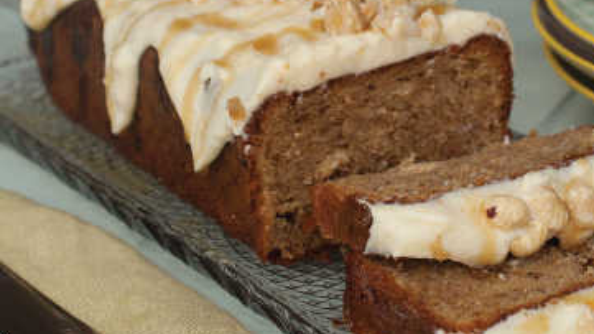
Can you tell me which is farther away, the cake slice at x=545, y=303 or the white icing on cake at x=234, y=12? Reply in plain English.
The white icing on cake sits farther back.

